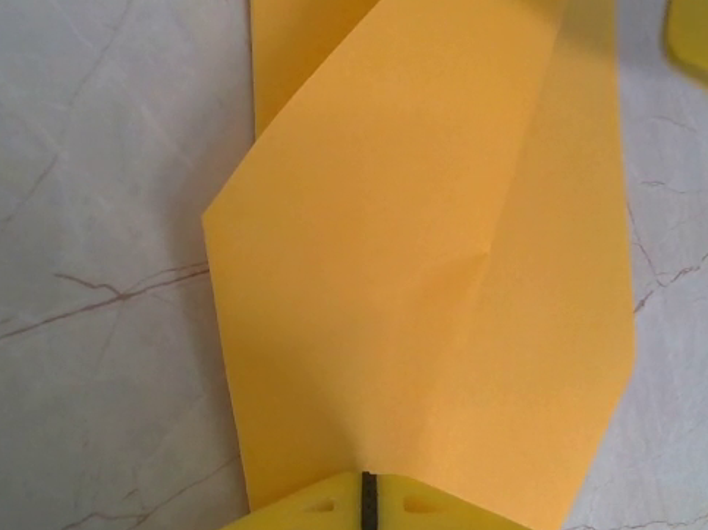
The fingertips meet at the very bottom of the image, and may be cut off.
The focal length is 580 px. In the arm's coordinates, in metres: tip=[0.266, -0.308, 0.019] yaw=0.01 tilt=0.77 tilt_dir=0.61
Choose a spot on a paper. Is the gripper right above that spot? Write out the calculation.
Paper: at (418, 233)
Where the gripper would land: (356, 500)
Gap right in the picture ≈ 0.010 m
Gap up in the picture ≈ 0.044 m
Picture right, in the arm's axes = (cos(yaw), sin(yaw)) = (cos(0.01), sin(0.01)) = (1.000, 0.010)
Picture up, in the arm's axes = (-sin(yaw), cos(yaw)) = (-0.010, 1.000)
Move = gap right × picture right + gap up × picture up = 0.010 × (1.000, 0.010) + 0.044 × (-0.010, 1.000) = (0.010, 0.044) m
Target = tip + move = (0.266, -0.308) + (0.010, 0.044) = (0.276, -0.264) m
Length of the move = √(0.010² + 0.044²) = 0.045 m
Lined up (within 0.02 m)? 0.045 ≥ 0.02, so no
